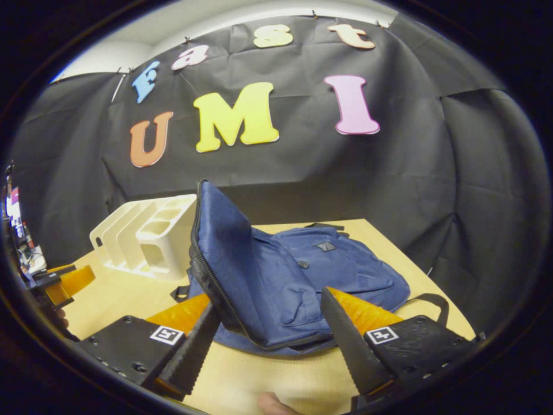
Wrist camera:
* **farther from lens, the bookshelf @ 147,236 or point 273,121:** point 273,121
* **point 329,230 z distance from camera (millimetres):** 439
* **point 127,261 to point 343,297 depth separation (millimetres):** 265
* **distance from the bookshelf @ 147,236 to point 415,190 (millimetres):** 846
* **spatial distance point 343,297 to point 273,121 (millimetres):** 672
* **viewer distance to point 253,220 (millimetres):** 744
